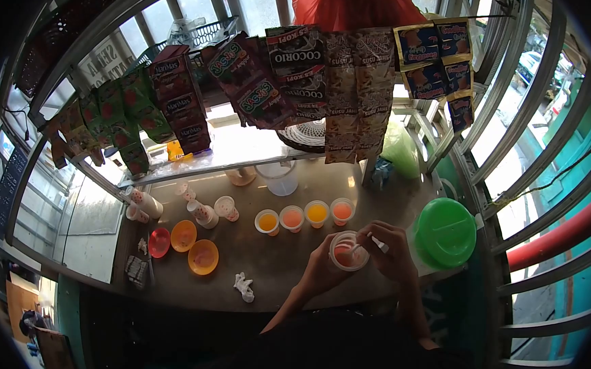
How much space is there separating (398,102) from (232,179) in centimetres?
70.9

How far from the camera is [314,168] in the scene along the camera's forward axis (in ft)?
2.551

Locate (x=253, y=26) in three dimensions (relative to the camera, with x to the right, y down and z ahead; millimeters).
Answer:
(-112, -420, 428)

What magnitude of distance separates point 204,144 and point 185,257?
437 mm

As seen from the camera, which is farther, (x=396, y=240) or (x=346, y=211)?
(x=346, y=211)

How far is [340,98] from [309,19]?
0.549ft

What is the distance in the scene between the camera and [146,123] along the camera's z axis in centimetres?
34.2

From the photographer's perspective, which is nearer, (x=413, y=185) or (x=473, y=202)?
(x=473, y=202)

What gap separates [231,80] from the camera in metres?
0.274

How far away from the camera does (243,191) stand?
749 mm

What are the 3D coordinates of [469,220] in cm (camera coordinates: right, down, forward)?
(38.3, 7.6, 33.5)

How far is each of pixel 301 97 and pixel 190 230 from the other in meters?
0.608

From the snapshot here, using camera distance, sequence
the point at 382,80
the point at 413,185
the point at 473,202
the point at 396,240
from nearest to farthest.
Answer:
the point at 396,240 < the point at 382,80 < the point at 473,202 < the point at 413,185

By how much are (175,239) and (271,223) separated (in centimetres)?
39.3

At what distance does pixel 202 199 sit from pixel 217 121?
30.7 centimetres

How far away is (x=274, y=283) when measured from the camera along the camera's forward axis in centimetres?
57.2

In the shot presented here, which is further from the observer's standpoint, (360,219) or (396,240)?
(360,219)

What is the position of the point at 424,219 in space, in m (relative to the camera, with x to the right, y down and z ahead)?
(0.263, 0.069, 0.365)

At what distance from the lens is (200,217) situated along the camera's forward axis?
2.051 ft

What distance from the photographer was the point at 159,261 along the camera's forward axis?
0.628 meters

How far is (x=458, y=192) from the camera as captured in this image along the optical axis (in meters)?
0.631

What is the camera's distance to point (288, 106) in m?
0.306

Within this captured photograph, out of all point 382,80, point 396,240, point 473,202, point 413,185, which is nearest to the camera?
point 396,240
